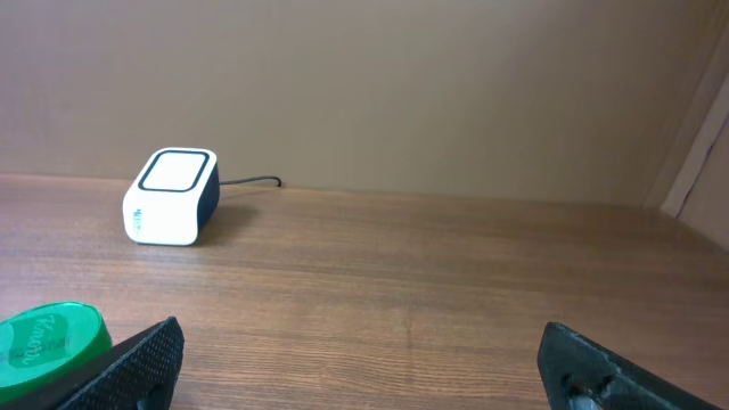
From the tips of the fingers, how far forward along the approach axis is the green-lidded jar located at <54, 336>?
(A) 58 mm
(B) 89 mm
B
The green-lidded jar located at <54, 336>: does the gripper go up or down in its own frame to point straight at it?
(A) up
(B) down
B
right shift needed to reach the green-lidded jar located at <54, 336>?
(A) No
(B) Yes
A
